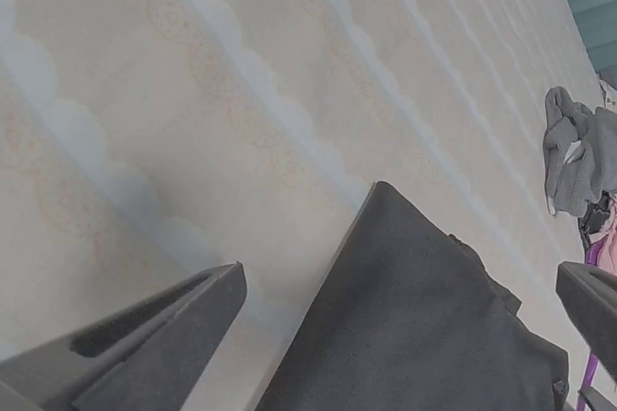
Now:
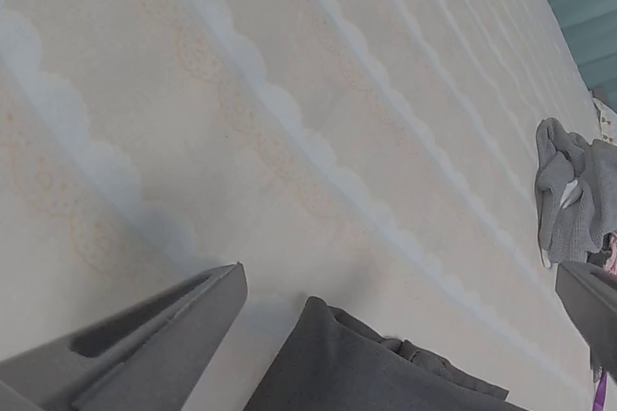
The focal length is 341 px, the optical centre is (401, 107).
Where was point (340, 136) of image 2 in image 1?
[401, 70]
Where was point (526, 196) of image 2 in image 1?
[536, 148]
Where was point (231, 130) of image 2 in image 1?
[332, 53]
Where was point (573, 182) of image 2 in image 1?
[577, 142]
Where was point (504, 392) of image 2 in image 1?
[517, 304]
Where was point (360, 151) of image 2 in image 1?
[414, 84]
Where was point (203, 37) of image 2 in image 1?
out of view
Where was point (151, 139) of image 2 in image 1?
[282, 53]
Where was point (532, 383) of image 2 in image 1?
[540, 312]
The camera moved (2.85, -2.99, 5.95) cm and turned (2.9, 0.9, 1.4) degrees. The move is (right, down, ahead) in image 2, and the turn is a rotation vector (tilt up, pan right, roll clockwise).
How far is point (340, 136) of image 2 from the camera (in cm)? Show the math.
Same point in image 1: (401, 70)
Lens distortion: small
With the camera's turn undone = (401, 70) rotated by (-2.9, -0.9, -1.4) degrees = (395, 87)
Parallax in x = 395 - 340 = 55 px
Pixels from centre = 395 - 401 = -6 px
Depth = (focal length * move right - pixels from centre * move ahead) / parallax = (341 * 2.85 - (-6) * 5.95) / 55 = (971.85 - (-35.7)) / 55 = 1007.55 / 55 = 18.3 cm
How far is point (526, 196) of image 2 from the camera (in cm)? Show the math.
Same point in image 1: (536, 148)
Lens distortion: too large to triangulate
Depth by eye ≈ 37.5 cm
